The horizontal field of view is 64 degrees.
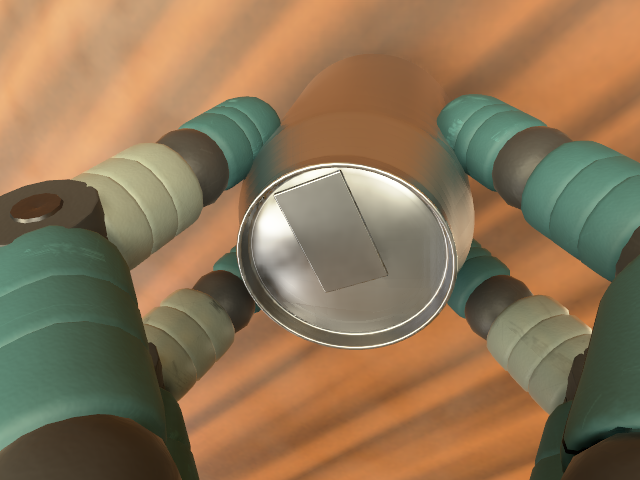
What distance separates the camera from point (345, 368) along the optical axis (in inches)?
9.43

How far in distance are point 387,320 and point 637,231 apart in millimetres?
50

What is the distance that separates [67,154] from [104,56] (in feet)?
0.154

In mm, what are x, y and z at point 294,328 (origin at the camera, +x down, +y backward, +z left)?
(19, -110, 5)

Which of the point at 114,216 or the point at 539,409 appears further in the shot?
the point at 539,409

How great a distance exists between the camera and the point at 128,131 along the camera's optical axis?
0.201 metres

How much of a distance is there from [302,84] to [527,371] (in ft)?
0.401

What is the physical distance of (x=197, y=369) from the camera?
4.29 inches

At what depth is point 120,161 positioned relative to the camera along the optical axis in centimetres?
8.7

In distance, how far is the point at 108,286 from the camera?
0.065 m

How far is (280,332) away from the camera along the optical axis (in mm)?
236

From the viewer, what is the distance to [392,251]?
0.099 metres

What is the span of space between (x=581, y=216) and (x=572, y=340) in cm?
3.2

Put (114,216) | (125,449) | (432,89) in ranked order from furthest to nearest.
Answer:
(432,89) > (114,216) > (125,449)

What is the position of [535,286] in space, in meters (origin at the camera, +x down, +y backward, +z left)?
(0.018, -0.201, -0.085)

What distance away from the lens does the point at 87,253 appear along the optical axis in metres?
0.069

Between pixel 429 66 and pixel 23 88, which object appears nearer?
pixel 429 66

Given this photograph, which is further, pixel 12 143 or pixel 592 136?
pixel 12 143

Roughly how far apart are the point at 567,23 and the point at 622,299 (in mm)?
127

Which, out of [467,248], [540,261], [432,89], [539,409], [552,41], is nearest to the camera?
[467,248]

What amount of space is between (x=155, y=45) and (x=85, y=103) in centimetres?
4.0

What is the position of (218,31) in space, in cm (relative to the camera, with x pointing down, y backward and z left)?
(-7.2, -17.7, 3.5)

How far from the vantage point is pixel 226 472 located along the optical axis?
0.964ft
